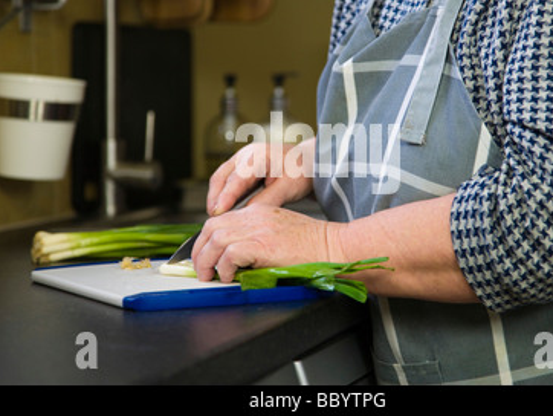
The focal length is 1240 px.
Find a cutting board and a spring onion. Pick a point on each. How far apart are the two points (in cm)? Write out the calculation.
Cutting board: pixel (156, 288), depth ≈ 129.7 cm
Spring onion: pixel (294, 276), depth ≈ 125.9 cm
Gap in the image plane ≈ 14.6 cm
Depth gap = 129.7 − 125.9 = 3.8 cm
Straight-line distance = √(gap in the image plane² + depth gap²) = √(14.6² + 3.8²) = 15.1 cm
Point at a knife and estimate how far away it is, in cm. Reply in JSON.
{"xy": [191, 240], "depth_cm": 140.3}
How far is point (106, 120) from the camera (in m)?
2.063
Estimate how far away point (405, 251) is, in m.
1.238
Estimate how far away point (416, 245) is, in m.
1.233
